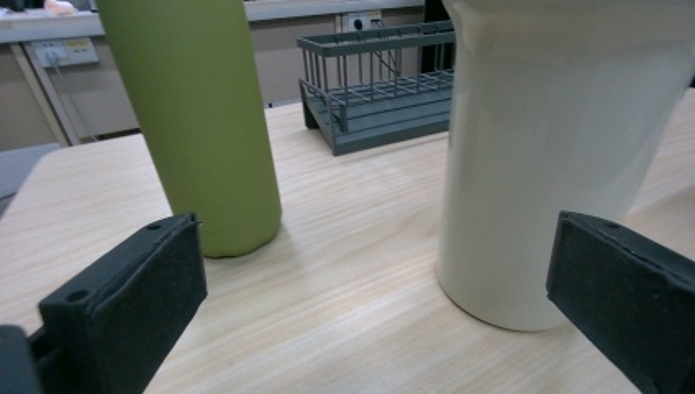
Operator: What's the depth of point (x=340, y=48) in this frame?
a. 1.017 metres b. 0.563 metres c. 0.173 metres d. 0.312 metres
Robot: d
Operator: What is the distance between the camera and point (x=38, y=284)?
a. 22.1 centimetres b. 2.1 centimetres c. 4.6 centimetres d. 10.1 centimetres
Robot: a
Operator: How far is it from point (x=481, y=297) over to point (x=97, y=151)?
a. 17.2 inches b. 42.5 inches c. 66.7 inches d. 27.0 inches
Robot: a
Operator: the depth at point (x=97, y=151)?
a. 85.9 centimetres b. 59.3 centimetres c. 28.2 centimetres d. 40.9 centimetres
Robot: d
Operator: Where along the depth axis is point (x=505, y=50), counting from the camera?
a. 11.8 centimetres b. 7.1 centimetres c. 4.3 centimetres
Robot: a
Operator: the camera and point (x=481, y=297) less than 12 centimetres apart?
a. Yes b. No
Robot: b
